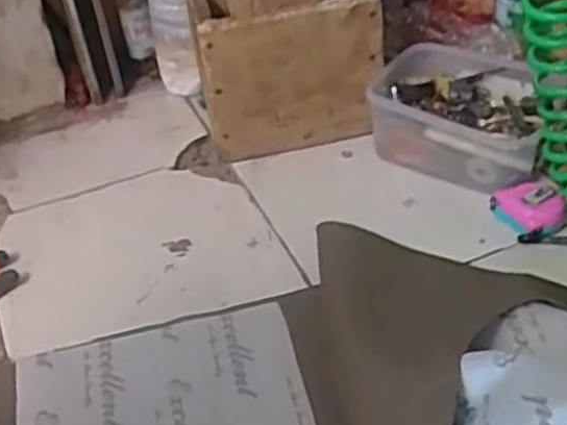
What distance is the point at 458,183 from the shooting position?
82.6 centimetres

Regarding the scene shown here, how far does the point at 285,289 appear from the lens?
0.744 m

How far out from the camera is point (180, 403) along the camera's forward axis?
2.121 feet

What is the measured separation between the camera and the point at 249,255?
2.582 ft

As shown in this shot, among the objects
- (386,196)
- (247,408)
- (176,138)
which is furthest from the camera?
(176,138)

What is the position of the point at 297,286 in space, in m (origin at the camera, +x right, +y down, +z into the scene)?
(0.013, 0.071, 0.747)

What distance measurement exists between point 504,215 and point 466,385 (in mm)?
249

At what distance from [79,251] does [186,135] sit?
0.220 metres

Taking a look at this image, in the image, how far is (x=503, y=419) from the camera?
19.92 inches

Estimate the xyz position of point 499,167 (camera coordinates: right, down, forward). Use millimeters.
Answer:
(221, -46, 800)

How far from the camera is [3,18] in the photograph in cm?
88.0

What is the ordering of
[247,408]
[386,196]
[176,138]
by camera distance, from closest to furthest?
[247,408] < [386,196] < [176,138]

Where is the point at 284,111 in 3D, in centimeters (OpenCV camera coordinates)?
(0.1, -11.4, 89.6)

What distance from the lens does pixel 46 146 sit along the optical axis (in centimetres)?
95.9

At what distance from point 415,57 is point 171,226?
0.347 m

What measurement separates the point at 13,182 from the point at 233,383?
1.354ft

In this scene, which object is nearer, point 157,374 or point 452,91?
point 157,374

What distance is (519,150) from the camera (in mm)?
787

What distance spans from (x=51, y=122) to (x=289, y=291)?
450 mm

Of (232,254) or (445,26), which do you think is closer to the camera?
(232,254)

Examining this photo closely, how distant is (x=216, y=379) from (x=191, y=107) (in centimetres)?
46.3

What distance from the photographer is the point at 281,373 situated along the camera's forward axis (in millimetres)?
656

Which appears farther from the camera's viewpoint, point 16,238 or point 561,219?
point 16,238
